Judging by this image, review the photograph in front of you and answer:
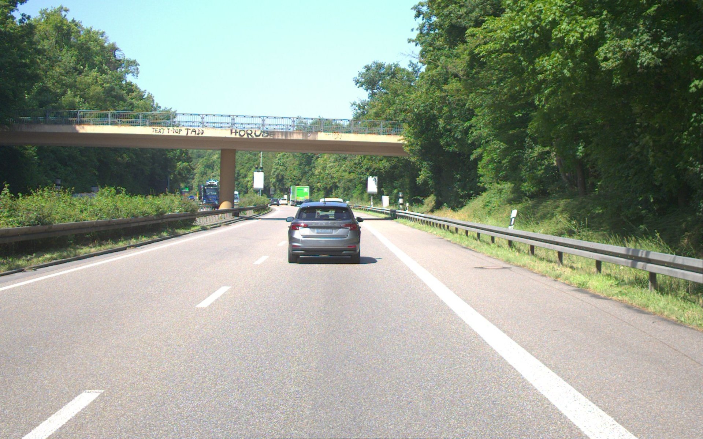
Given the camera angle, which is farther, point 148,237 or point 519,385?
point 148,237

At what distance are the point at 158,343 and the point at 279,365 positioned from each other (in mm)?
2213

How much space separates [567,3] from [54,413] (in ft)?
60.2

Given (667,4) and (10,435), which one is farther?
(667,4)

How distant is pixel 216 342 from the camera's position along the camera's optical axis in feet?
43.9

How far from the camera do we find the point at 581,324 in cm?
1561

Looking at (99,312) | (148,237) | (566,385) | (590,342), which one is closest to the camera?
(566,385)

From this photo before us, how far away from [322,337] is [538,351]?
8.44ft

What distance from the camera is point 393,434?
8.30 metres

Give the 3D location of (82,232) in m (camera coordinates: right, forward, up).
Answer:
(-7.04, 33.18, -0.45)

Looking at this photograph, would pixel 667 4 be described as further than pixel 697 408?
Yes

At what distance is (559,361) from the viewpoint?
12.1 meters

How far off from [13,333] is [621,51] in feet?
43.9

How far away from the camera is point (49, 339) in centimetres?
1357

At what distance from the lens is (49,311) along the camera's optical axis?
55.1 feet

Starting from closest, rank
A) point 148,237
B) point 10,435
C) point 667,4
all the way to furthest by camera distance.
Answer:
point 10,435, point 667,4, point 148,237

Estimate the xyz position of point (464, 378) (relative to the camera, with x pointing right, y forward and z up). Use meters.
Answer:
(1.01, 11.07, -1.43)

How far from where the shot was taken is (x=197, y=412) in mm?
9027

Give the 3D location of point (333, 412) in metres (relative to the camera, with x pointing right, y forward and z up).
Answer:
(-0.12, 9.18, -1.43)

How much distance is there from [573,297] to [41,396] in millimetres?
11718

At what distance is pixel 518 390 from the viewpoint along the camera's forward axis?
10079mm

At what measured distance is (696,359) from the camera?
12.3m

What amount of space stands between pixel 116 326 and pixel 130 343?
1.82 meters
